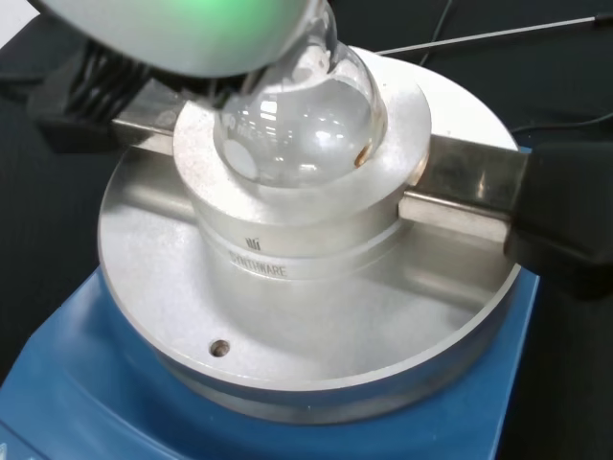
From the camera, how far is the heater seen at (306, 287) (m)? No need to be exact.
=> 0.17
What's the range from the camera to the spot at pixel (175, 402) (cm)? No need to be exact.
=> 19
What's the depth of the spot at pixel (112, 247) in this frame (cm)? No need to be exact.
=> 19
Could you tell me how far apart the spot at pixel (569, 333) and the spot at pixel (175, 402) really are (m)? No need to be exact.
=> 0.17
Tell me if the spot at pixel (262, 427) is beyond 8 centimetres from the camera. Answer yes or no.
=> yes
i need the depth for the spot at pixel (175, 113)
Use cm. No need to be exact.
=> 19
